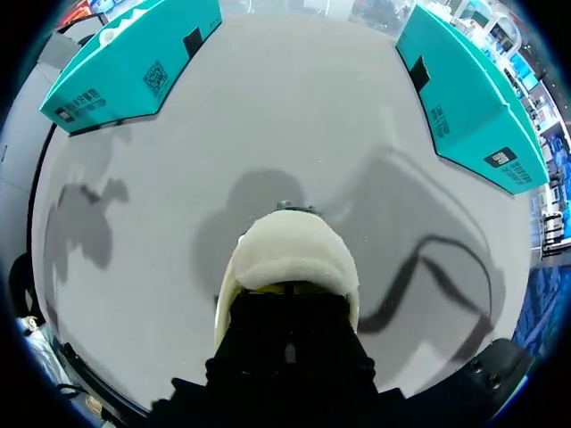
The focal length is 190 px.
Going by depth from the camera, is the surface at (359, 98) the nearer one relative to the surface at (274, 210)?
1) No
2) Yes
1) No
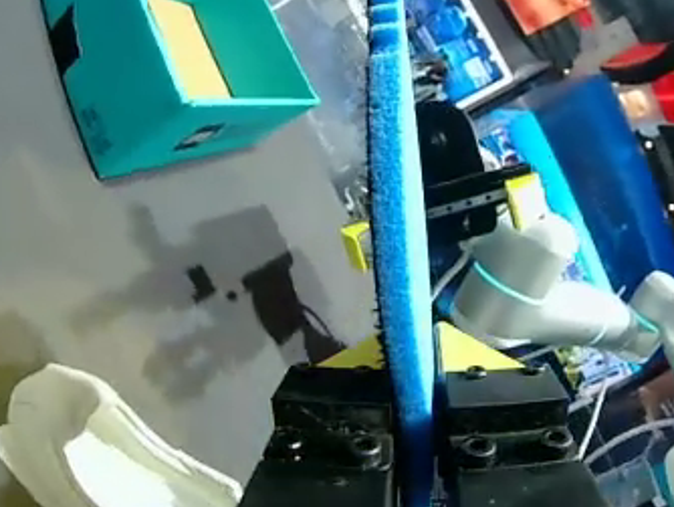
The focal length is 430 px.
Going by depth from the camera, is the surface at (481, 271) the nearer one relative to the surface at (501, 75)?
1) Yes
2) No
1) Yes
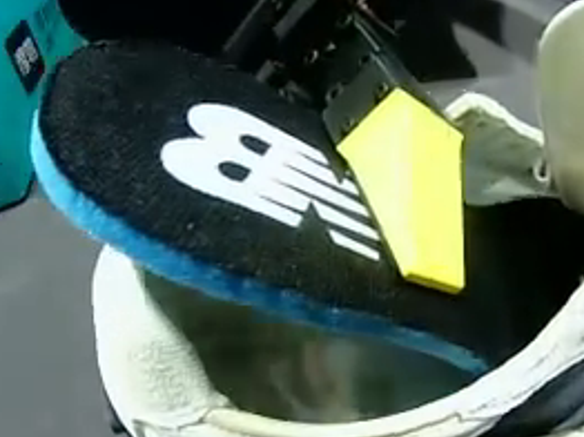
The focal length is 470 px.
Going by depth from the camera, is the surface at (493, 92) the nearer one relative to the surface at (435, 215)?
1) Yes
2) No
2) No
